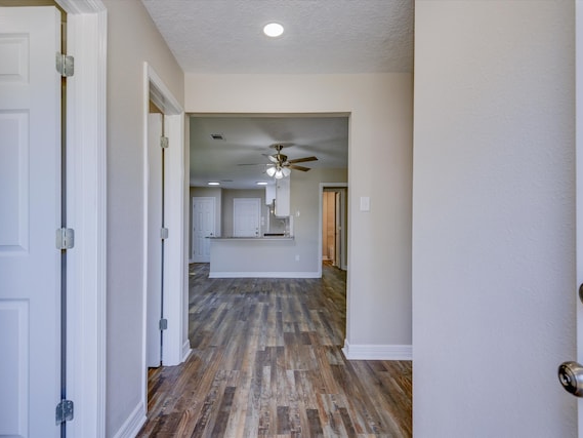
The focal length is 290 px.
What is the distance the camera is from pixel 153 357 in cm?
234

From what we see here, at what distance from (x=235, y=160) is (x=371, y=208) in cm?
363

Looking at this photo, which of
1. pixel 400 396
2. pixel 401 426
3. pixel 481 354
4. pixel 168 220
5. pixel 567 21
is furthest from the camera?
pixel 168 220

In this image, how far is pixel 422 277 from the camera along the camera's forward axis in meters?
1.23

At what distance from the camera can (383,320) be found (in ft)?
8.61

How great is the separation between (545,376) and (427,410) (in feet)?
2.08

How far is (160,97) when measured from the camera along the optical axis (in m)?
2.14

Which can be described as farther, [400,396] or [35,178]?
[400,396]

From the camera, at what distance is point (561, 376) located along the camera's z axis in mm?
504

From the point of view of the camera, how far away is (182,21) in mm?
1853

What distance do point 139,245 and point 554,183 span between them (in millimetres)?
1828

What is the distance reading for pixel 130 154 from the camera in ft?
5.22

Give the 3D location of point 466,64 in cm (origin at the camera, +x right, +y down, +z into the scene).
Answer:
(57, -50, 97)

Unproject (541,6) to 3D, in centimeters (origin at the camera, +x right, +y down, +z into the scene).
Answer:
(59, -50, 71)

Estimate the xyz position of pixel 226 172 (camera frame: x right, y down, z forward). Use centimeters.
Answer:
(-152, -108, 682)

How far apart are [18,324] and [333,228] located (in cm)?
881

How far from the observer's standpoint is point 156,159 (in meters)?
2.30

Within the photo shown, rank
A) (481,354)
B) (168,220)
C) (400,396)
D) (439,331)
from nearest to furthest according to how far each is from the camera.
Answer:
(481,354) → (439,331) → (400,396) → (168,220)

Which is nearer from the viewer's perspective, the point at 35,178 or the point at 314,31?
the point at 35,178

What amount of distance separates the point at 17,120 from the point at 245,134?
9.82ft

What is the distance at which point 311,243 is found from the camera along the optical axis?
6620 mm

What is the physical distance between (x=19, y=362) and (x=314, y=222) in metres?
5.72

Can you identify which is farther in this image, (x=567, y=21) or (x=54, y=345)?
(x=54, y=345)
